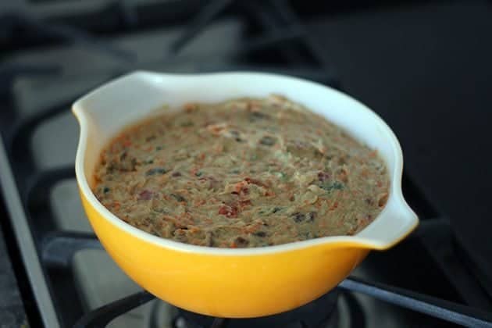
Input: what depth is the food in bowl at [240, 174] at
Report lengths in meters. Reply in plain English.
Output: Along the camera's viewing axis, the food in bowl at [240, 174] is 0.743 m out.
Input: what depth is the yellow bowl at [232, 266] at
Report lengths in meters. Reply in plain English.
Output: Along the camera's viewing axis, the yellow bowl at [232, 266] is 0.637 m out.
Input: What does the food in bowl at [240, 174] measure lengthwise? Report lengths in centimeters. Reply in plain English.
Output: A ruler laid along the food in bowl at [240, 174] would read about 20.8 cm.
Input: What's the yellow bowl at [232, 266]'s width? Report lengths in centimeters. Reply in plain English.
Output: To fit around the yellow bowl at [232, 266], the fingers should spread 20.9 cm.
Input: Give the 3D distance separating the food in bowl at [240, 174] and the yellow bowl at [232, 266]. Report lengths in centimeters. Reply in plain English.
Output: A string stretched from the food in bowl at [240, 174] to the yellow bowl at [232, 266] would measure 12.0 cm.
